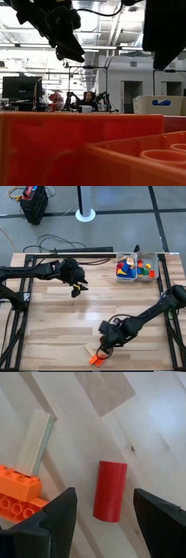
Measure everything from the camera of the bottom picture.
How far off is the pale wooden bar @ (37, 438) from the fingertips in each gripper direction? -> 0.073 metres left, 0.017 metres up, 0.100 metres forward.
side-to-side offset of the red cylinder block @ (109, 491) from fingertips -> 0.008 metres right.
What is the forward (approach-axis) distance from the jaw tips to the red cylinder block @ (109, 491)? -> 0.050 metres.
